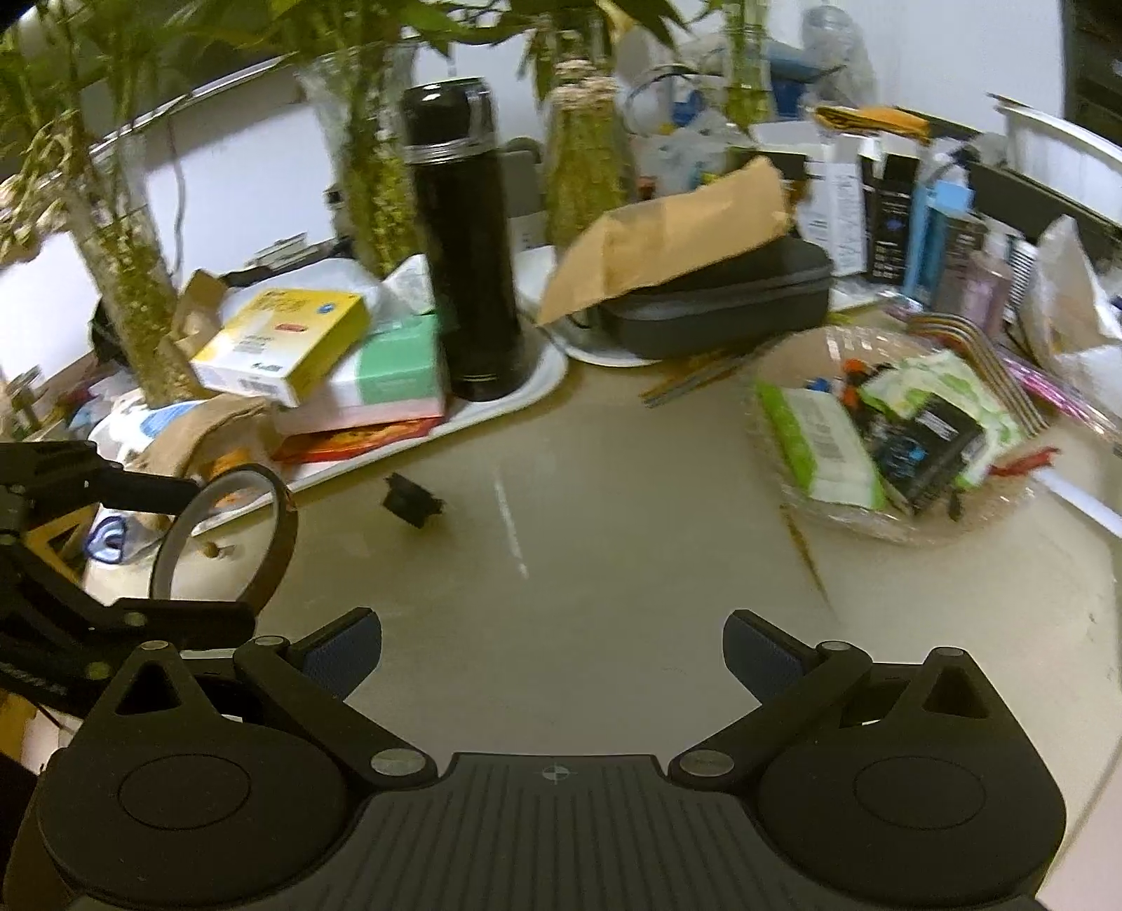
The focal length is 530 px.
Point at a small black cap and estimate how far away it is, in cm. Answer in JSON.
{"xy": [411, 499], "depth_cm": 29.4}
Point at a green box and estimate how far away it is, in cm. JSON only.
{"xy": [400, 365], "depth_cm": 34.9}
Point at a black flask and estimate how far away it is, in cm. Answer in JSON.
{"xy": [467, 239], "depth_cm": 31.8}
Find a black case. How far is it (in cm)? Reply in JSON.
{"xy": [723, 302], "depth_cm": 35.2}
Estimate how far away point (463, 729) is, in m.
0.223
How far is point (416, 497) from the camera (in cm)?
29.5
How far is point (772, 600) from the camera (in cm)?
25.5
